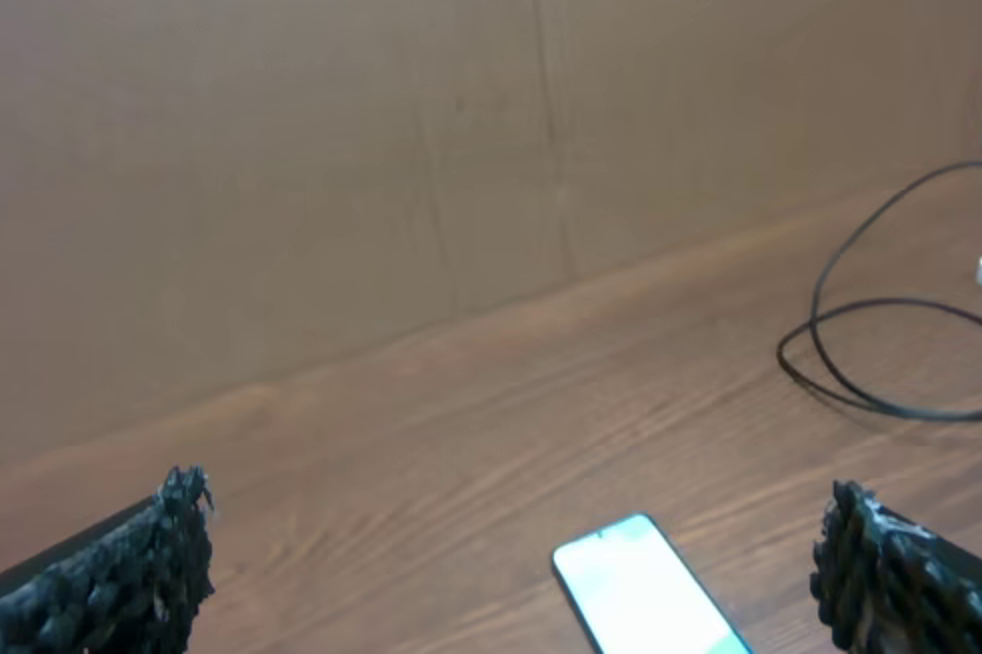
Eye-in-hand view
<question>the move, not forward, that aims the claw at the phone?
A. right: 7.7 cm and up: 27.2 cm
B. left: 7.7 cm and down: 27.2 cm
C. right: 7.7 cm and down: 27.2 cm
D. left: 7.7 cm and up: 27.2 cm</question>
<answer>C. right: 7.7 cm and down: 27.2 cm</answer>
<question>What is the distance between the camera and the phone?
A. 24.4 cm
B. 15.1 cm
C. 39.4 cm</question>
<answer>C. 39.4 cm</answer>
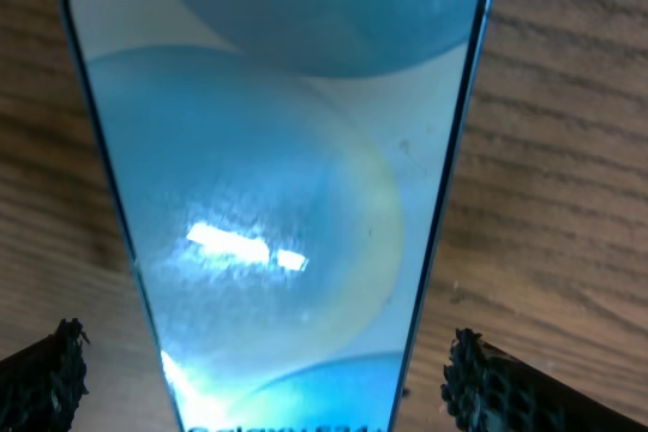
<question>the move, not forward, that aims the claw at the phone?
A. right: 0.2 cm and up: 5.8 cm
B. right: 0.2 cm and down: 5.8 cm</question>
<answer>A. right: 0.2 cm and up: 5.8 cm</answer>
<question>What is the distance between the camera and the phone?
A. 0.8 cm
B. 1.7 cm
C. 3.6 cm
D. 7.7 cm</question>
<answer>D. 7.7 cm</answer>
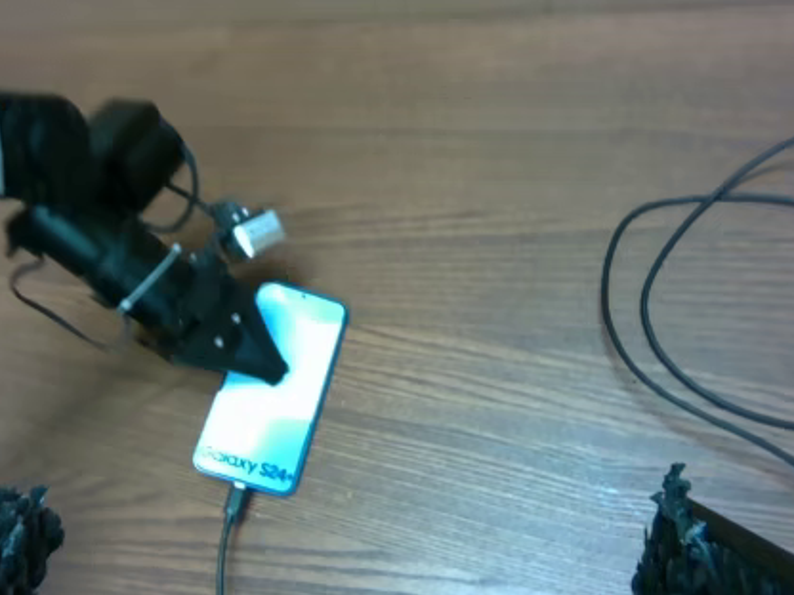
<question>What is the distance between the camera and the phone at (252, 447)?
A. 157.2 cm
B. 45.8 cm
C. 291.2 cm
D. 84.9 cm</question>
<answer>B. 45.8 cm</answer>
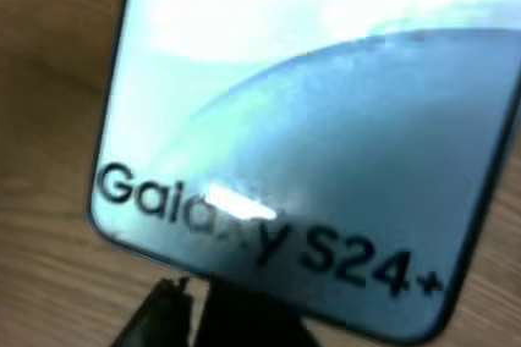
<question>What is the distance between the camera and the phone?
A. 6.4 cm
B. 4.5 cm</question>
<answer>A. 6.4 cm</answer>
